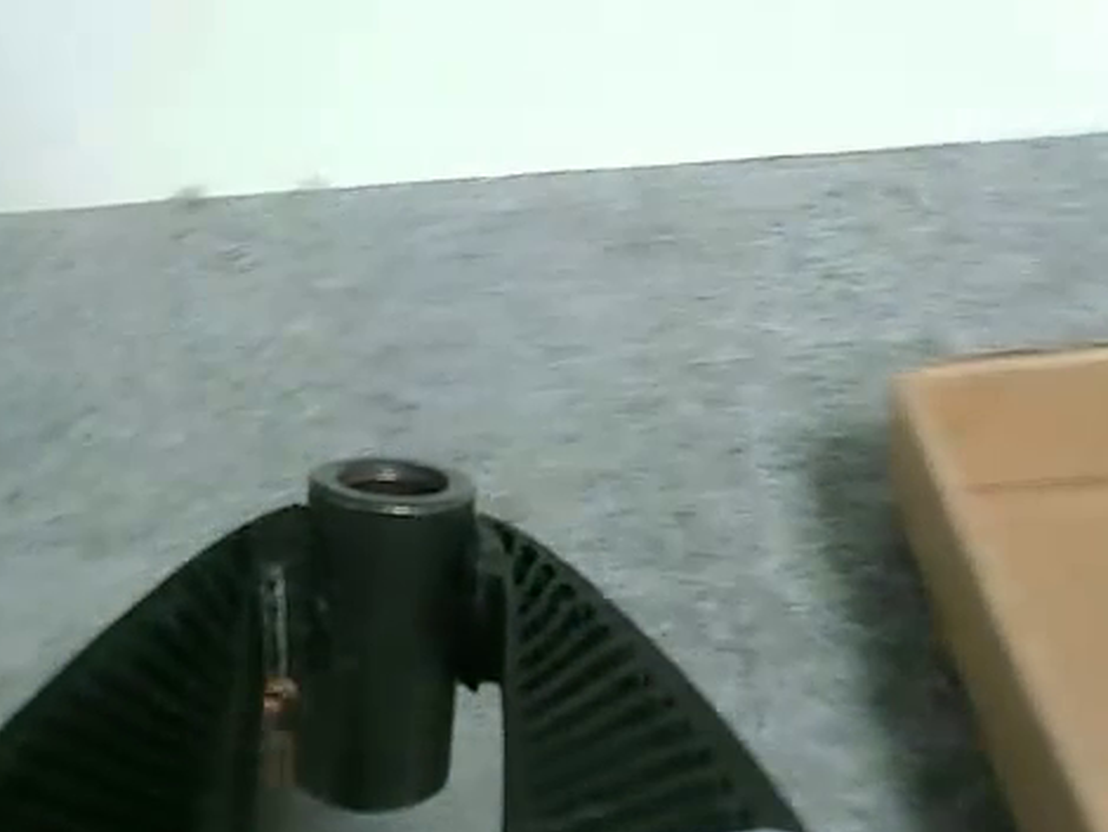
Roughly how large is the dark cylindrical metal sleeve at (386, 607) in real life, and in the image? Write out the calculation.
Real span ≈ 3.9 cm
Edges: (375, 810), (395, 461)
Apparent span = √((395 - 375)² + (810 - 461)²) = 350 px
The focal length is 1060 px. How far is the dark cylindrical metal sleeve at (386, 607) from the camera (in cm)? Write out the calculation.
Distance = focal length · real span / apparent span = 1060 · 3.9 / 350 = 11.8 cm
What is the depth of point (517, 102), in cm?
43.7
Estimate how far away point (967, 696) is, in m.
0.216
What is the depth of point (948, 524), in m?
0.214
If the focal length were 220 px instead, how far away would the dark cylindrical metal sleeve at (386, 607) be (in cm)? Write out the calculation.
Distance = focal length · real span / apparent span = 220 · 3.9 / 350 = 2.5 cm
